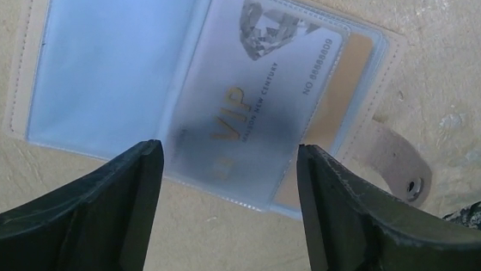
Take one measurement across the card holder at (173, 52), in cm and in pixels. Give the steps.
True size ~ 16.0 cm
Edge pixels: (21, 15), (351, 138)
Size in pixels = sqrt((351 - 21)**2 + (138 - 15)**2) = 352 px
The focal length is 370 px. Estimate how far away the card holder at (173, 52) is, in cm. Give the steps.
Distance from the camera = focal length * true size / size in pixels = 370 * 16.0 / 352 = 16.8 cm
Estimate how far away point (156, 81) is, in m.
0.159
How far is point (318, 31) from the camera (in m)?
0.148
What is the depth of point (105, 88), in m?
0.161
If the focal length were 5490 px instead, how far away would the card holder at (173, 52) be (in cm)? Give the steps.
Distance from the camera = focal length * true size / size in pixels = 5490 * 16.0 / 352 = 249.5 cm
